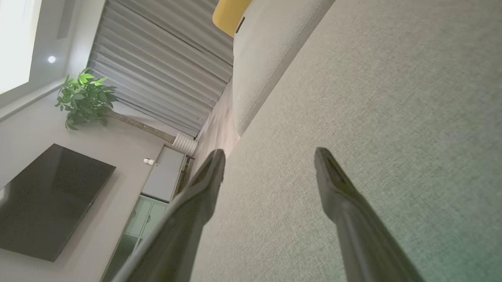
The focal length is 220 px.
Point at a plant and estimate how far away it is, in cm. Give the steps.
Location: (83, 97)
Opposite edges: (81, 71), (89, 122)
Apparent size = √((89 − 81)² + (122 − 71)²) = 52 px
Actual size ≈ 75.2 cm
Depth = focal length × actual size ÷ apparent size = 220 × 75.2 ÷ 52 = 318.2 cm
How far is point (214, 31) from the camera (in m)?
3.552
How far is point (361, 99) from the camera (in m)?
0.202
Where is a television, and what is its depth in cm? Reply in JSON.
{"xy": [41, 201], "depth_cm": 204.1}
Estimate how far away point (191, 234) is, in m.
0.069
